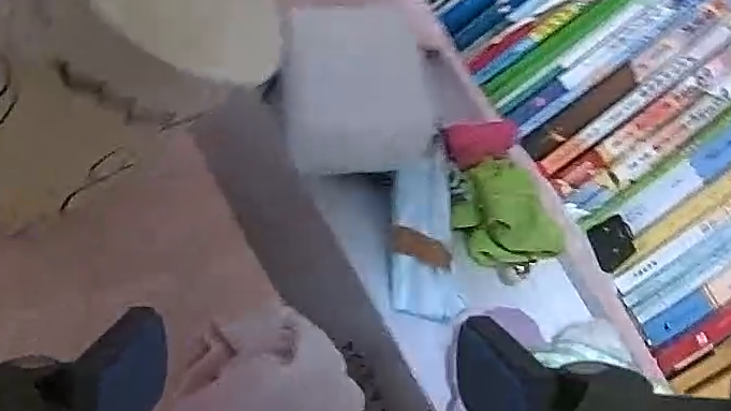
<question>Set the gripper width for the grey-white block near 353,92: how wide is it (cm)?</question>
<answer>6.0 cm</answer>
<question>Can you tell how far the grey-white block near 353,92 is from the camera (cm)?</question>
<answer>31.1 cm</answer>
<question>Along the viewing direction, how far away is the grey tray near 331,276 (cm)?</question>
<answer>27.3 cm</answer>
